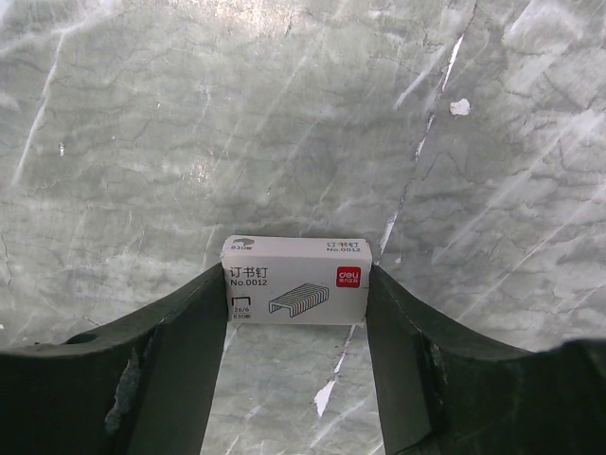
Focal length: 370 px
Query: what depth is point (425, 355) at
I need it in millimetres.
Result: Maybe 68mm.
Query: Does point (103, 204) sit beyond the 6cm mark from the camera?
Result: Yes.
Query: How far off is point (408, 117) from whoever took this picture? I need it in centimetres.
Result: Somewhere near 13.0cm.
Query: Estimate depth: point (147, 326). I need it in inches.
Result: Roughly 3.3in.
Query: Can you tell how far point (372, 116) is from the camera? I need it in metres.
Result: Maybe 0.130m.
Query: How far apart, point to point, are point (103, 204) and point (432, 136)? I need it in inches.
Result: Around 4.9in, point to point.
